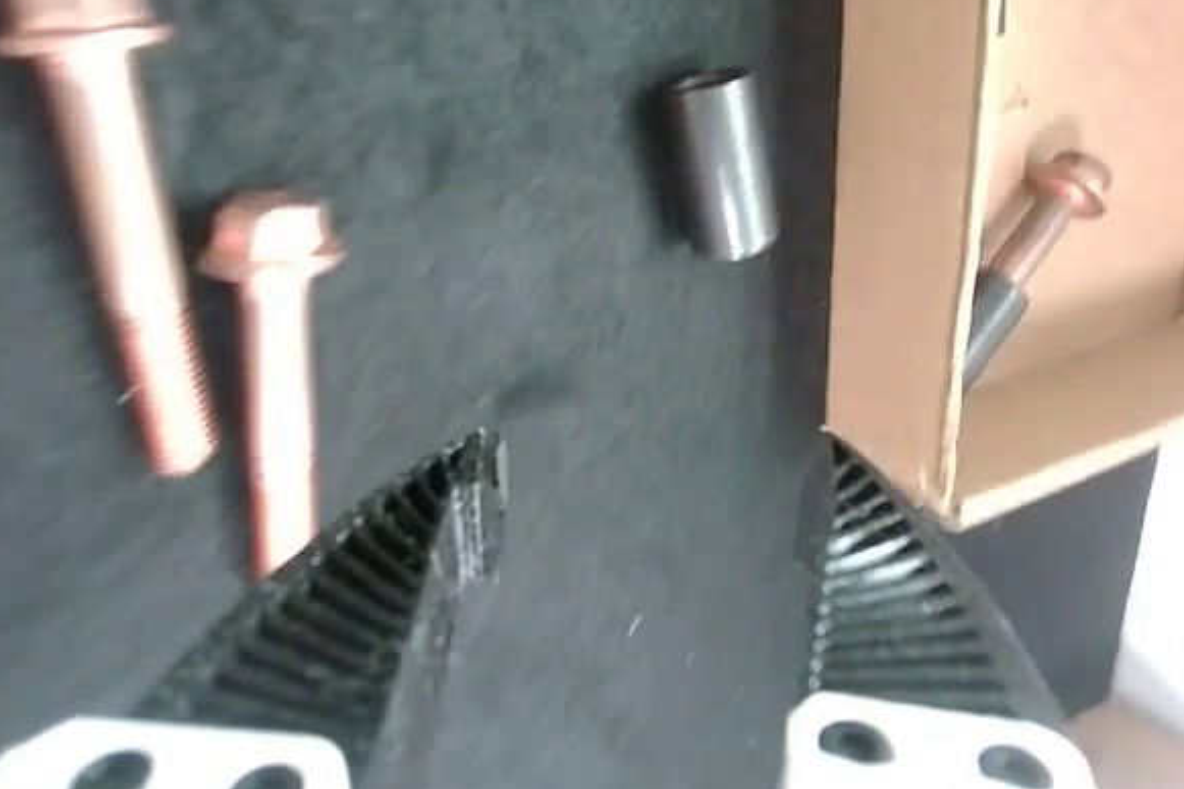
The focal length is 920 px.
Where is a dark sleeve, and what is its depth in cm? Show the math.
Pixel: (720, 166)
Edge pixels: (680, 174), (767, 159)
Size in the image = √((767 - 680)² + (174 - 159)²) = 88 px
True size ≈ 2.0 cm
Depth = focal length · true size / size in the image = 920 · 2.0 / 88 = 20.9 cm
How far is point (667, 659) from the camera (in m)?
0.265
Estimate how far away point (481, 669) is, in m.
0.228
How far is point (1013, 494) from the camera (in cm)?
24.3
